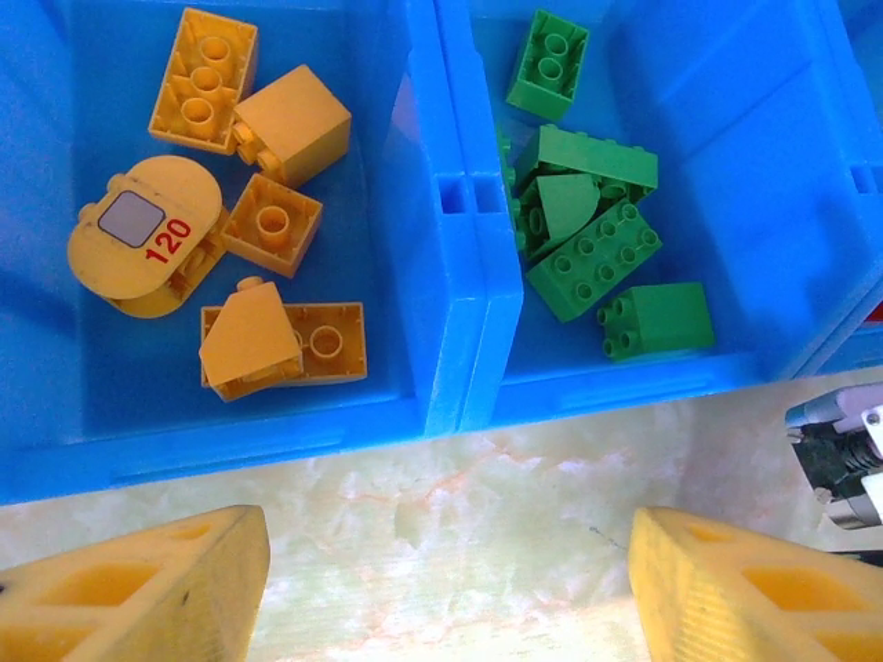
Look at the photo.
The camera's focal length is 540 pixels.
- What left-right shift would put the TCP in line with the green legos located at [593, 254] (mm)?
= 69 to the right
- What left-right shift would put the TCP in line with the yellow legos located at [272, 225] (mm)?
= 78 to the left
- Along the approach vector, what's the offset from the TCP to the yellow legos located at [272, 225] (mm)?
= 158
